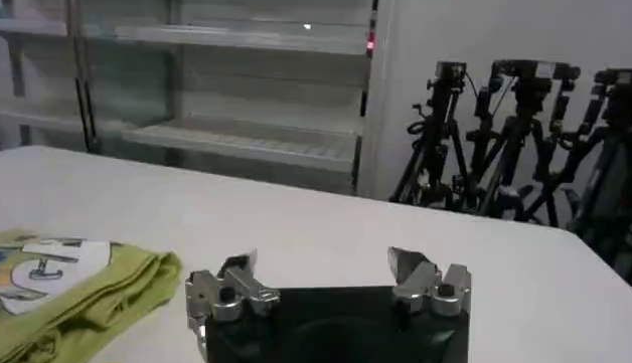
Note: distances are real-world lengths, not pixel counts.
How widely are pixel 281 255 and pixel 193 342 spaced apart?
0.533 ft

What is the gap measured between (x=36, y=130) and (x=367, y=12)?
1.822 m

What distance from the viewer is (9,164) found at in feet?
2.258

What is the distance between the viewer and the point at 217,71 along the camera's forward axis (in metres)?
1.492

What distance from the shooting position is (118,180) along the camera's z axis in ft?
2.111

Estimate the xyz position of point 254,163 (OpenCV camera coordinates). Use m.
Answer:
(-0.285, -0.083, 1.548)

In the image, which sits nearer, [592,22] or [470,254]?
[470,254]

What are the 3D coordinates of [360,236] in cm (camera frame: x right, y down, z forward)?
(6.7, 8.3, 49.8)

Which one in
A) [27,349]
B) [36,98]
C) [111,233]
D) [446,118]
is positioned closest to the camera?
[27,349]

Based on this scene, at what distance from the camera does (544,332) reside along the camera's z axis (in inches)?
13.15

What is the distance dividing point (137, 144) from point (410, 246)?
1302mm

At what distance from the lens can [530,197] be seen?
1271 millimetres

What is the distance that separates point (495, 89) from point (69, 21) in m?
1.365

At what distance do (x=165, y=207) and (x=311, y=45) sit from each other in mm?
706

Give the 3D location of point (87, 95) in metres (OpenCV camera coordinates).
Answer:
(-0.784, -0.296, 1.142)

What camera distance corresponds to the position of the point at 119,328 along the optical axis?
303mm

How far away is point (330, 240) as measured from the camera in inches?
18.97

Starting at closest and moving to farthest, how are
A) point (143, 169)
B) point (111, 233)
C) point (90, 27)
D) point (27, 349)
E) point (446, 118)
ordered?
point (27, 349) → point (111, 233) → point (143, 169) → point (446, 118) → point (90, 27)

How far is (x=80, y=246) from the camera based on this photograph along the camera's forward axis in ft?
1.283

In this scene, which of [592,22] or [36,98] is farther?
[36,98]

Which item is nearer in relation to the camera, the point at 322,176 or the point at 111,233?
the point at 111,233

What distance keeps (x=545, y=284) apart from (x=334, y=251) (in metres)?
0.271

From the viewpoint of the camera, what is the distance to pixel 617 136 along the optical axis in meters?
1.010
